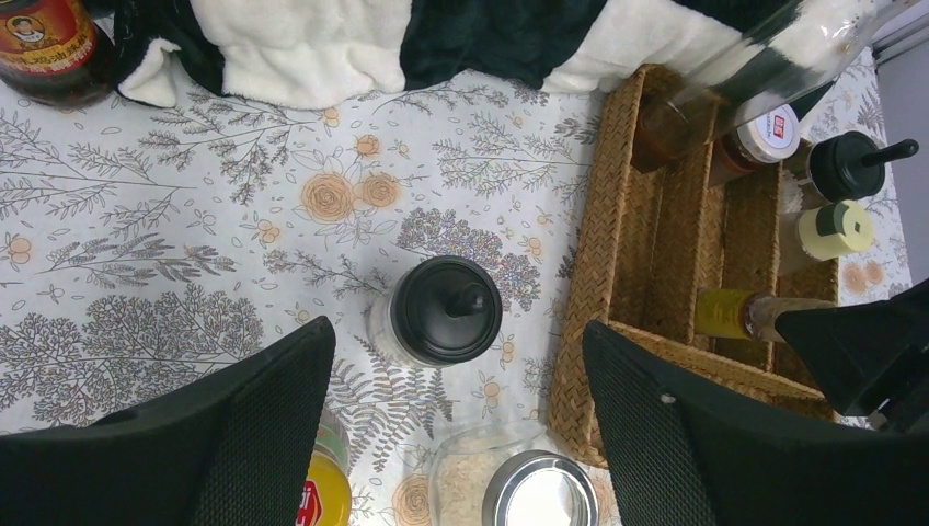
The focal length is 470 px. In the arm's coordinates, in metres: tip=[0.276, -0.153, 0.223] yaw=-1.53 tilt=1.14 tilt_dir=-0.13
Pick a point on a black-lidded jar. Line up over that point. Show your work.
Black-lidded jar: at (436, 317)
Spot straight below the gripper: (361, 357)
Error right in the image ≈ 0.024 m
Error up in the image ≈ 0.017 m
Image right, in the arm's axes = (cos(yaw), sin(yaw)) = (cos(-1.53), sin(-1.53)) = (0.041, -0.999)
Image up, in the arm's axes = (-sin(yaw), cos(yaw)) = (0.999, 0.041)
Move = error right * image right + error up * image up = 0.024 * (0.041, -0.999) + 0.017 * (0.999, 0.041) = (0.018, -0.023) m
Target = tip + move = (0.276, -0.153) + (0.018, -0.023) = (0.294, -0.176) m
Distance to move = sqrt(0.018^2 + (-0.023)^2) = 0.029 m
Lined up before the move (within 0.02 m)? 0.029 >= 0.02, so no
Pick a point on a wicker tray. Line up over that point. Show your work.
Wicker tray: at (663, 225)
Spot straight below the gripper: (361, 357)
Error right in the image ≈ 0.278 m
Error up in the image ≈ 0.131 m
Image right, in the arm's axes = (cos(yaw), sin(yaw)) = (cos(-1.53), sin(-1.53)) = (0.041, -0.999)
Image up, in the arm's axes = (-sin(yaw), cos(yaw)) = (0.999, 0.041)
Move = error right * image right + error up * image up = 0.278 * (0.041, -0.999) + 0.131 * (0.999, 0.041) = (0.142, -0.272) m
Target = tip + move = (0.276, -0.153) + (0.142, -0.272) = (0.418, -0.425) m
Distance to move = sqrt(0.142^2 + (-0.272)^2) = 0.307 m
Lined up before the move (within 0.02 m)? 0.307 >= 0.02, so no
